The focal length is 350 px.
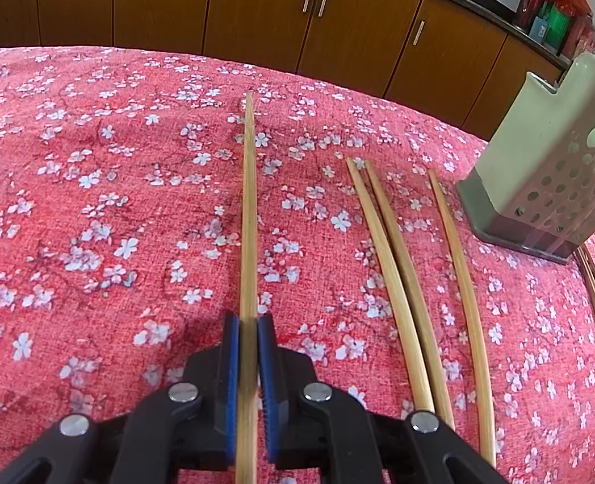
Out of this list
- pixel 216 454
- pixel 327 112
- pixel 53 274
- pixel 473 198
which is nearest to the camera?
pixel 216 454

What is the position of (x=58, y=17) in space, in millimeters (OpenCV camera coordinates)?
(-947, -951, 972)

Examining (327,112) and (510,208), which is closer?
(510,208)

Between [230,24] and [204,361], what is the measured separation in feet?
4.429

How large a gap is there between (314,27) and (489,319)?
50.53 inches

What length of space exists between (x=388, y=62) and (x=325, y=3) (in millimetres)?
344

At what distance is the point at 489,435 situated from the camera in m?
0.124

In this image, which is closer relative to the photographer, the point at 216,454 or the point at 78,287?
the point at 216,454

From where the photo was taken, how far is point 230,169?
184 mm

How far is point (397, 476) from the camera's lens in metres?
0.065

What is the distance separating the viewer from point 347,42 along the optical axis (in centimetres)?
118.6

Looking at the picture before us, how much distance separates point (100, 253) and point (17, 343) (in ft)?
0.171

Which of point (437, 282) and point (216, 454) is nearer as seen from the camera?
point (216, 454)

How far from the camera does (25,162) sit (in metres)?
0.144

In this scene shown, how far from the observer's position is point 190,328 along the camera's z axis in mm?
122

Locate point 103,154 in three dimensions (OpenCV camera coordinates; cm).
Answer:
(-10.4, -4.8, 16.5)

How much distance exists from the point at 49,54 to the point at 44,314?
25.8cm

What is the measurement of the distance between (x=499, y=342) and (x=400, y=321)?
2.75 inches

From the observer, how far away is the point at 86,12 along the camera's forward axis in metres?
0.986

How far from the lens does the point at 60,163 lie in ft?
0.496

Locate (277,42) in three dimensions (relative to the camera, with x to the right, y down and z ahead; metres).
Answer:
(-0.053, -0.761, 1.186)

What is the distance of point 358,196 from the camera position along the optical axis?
200 mm

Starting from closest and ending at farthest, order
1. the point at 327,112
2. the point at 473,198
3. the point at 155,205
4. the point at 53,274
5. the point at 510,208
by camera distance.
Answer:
1. the point at 53,274
2. the point at 155,205
3. the point at 510,208
4. the point at 473,198
5. the point at 327,112
